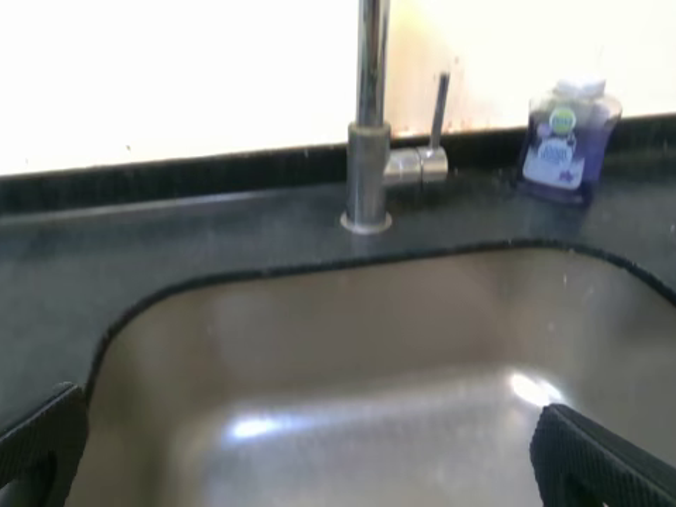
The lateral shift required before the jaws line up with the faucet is 5.9 centimeters right.
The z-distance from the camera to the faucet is 41.2 centimeters.
